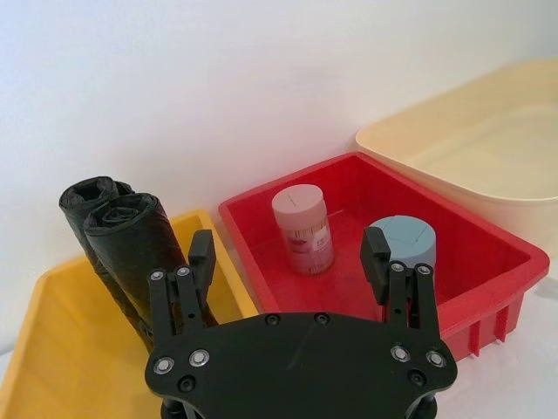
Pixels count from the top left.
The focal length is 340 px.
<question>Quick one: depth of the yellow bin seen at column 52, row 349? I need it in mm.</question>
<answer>Maybe 290mm.</answer>
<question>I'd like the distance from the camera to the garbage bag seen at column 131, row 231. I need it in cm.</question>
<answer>I'd estimate 18.7cm.</answer>
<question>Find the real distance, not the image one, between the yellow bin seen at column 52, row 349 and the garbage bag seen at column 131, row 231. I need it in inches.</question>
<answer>About 7.4in, straight-line.</answer>
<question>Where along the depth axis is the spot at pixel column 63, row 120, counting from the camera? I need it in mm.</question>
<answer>It's roughly 322mm from the lens.</answer>
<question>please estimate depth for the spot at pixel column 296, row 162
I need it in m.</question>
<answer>Estimated at 0.436m.</answer>
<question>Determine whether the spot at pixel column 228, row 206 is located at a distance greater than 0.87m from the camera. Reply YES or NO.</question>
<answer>NO.</answer>
